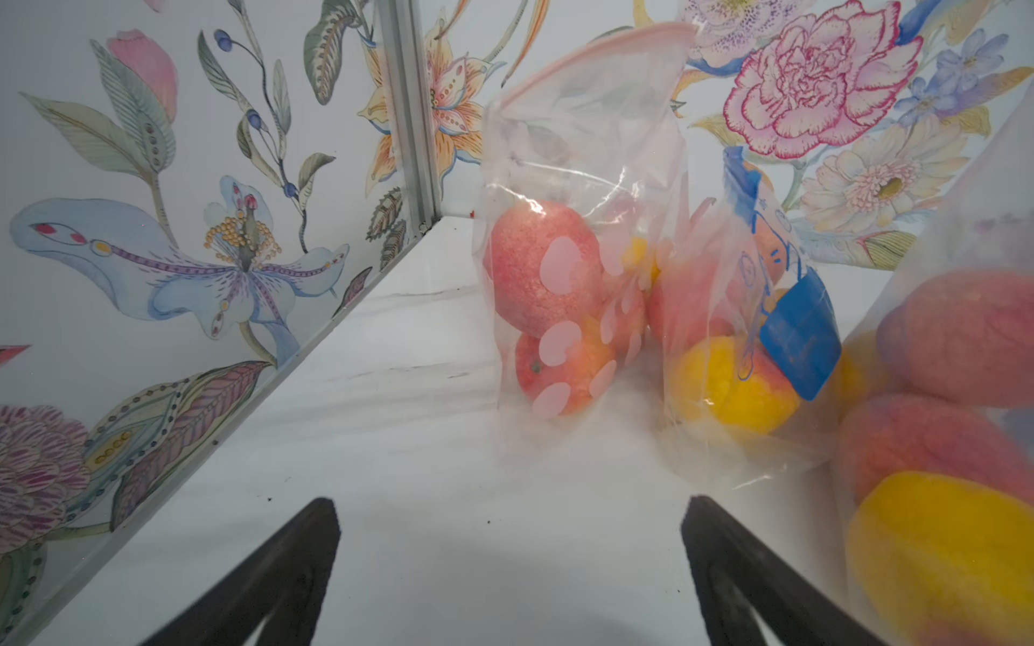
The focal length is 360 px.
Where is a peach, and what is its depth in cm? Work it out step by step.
Location: (543, 265)
Edge pixels: (492, 280), (598, 250)
Size in pixels = √((598 − 492)² + (280 − 250)²) = 110 px
Real size ≈ 5.4 cm
Depth = focal length × real size ÷ size in pixels = 360 × 5.4 ÷ 110 = 17.7 cm
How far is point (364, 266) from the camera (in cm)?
44.8
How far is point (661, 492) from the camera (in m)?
0.203
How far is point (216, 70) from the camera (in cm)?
26.6
